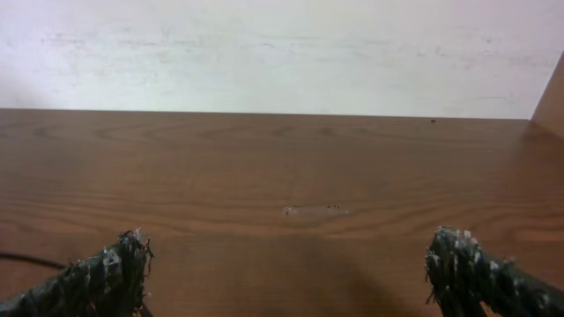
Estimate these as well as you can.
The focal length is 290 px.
Q: How far back from the lens is the spot at pixel (511,187)? Measure in meters.
A: 0.387 m
Q: camera to the spot at pixel (359,34) distance pls
Measure in meters.
A: 0.512 m
Q: Is the camera more than 0.2 m away from the spot at pixel (231,81)?
A: yes
Q: Tell me if the spot at pixel (517,179) is farther away than the spot at pixel (20,45).
A: no
